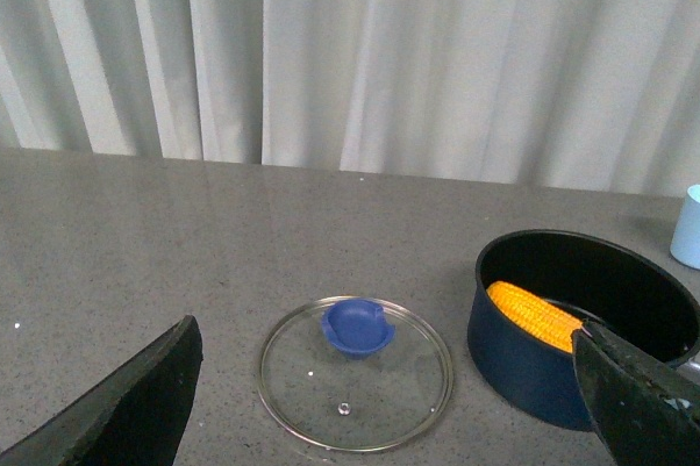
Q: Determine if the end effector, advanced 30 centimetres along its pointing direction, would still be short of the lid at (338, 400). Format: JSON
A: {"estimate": false}
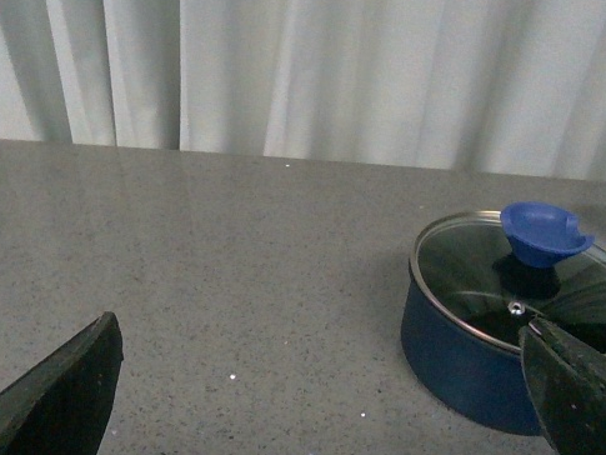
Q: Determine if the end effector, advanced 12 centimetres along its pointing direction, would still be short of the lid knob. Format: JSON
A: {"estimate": true}
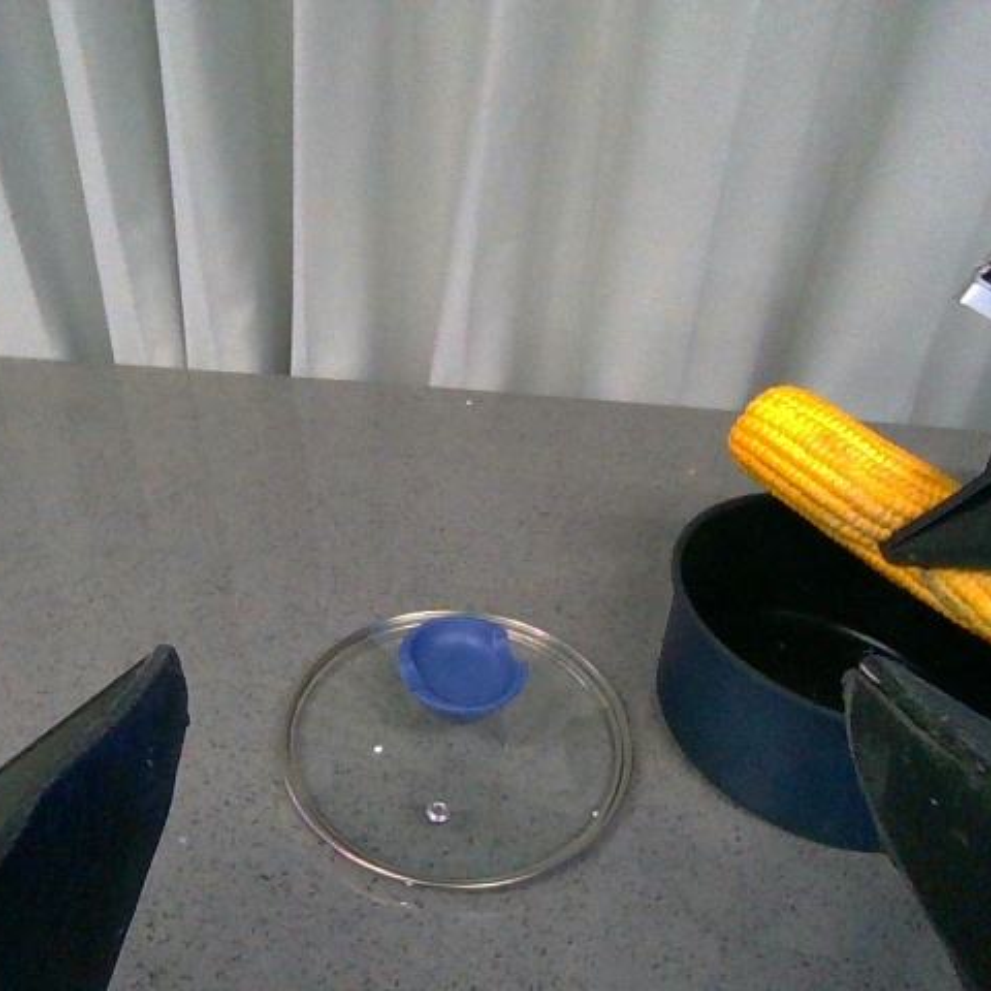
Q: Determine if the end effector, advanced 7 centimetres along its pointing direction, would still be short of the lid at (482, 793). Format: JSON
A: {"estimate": true}
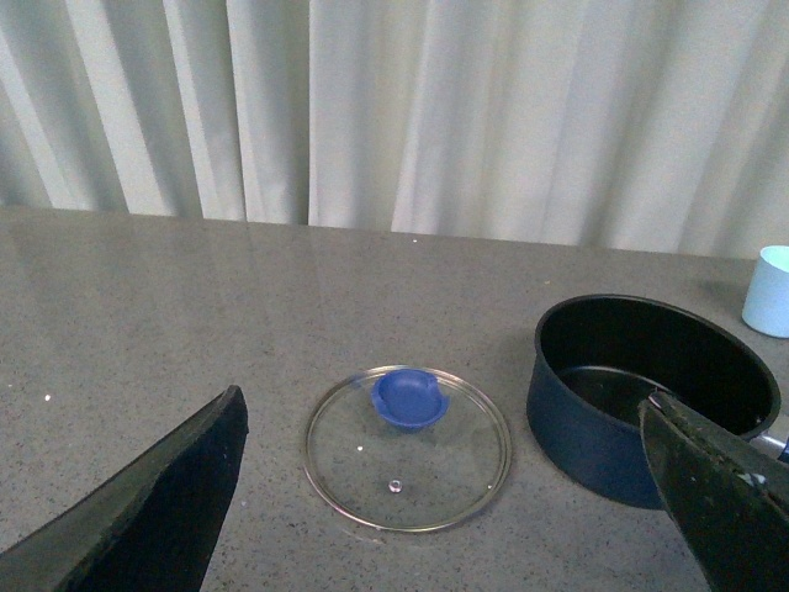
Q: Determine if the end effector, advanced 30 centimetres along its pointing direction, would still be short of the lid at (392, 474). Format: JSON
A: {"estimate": false}
